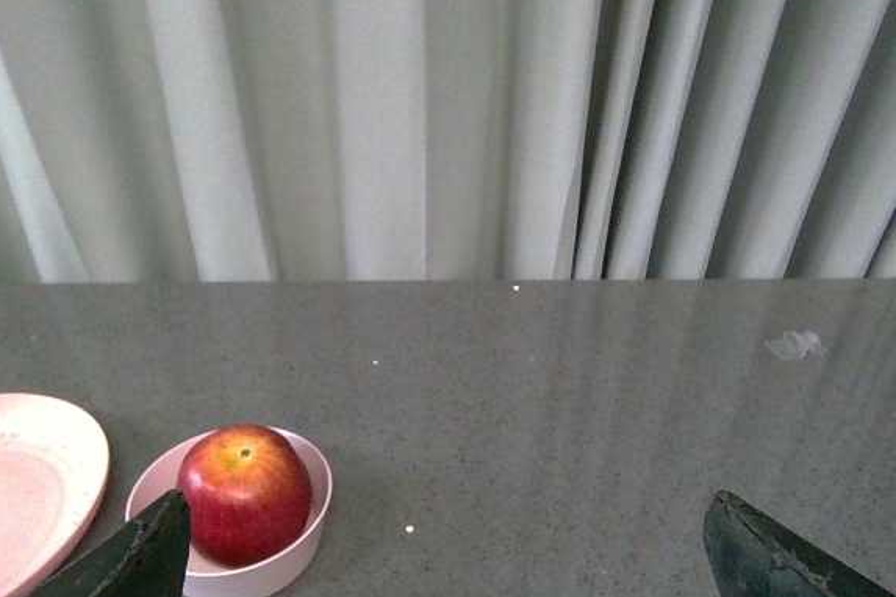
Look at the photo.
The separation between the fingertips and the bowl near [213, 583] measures 278 millimetres.
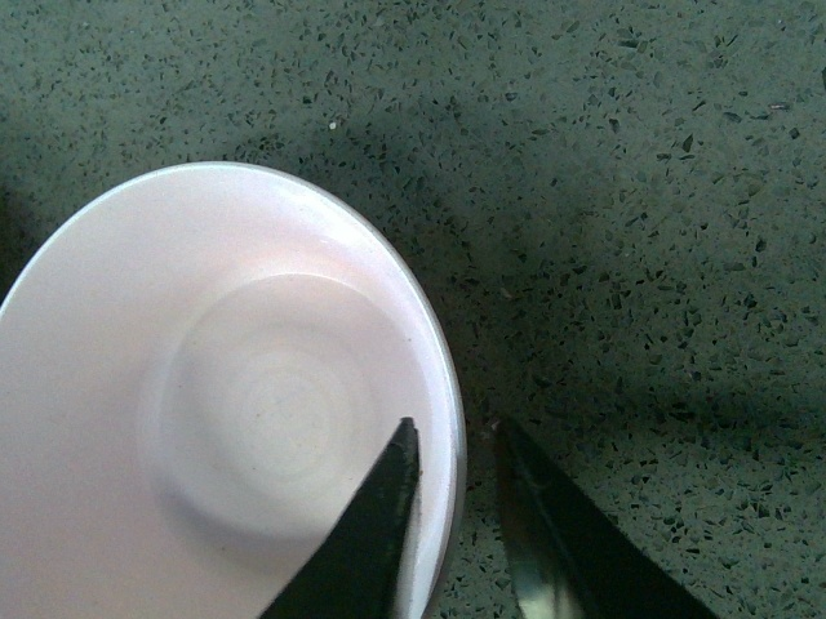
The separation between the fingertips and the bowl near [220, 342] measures 78 millimetres.
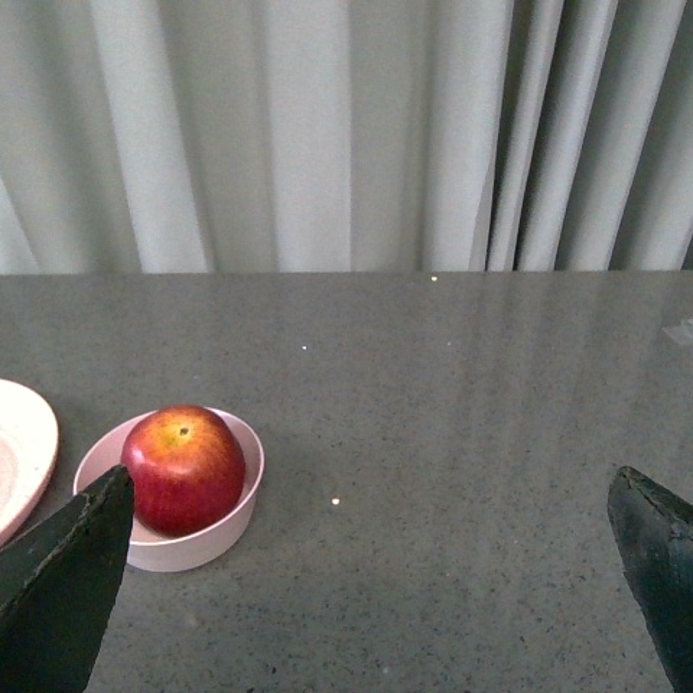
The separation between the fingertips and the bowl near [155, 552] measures 279 millimetres.
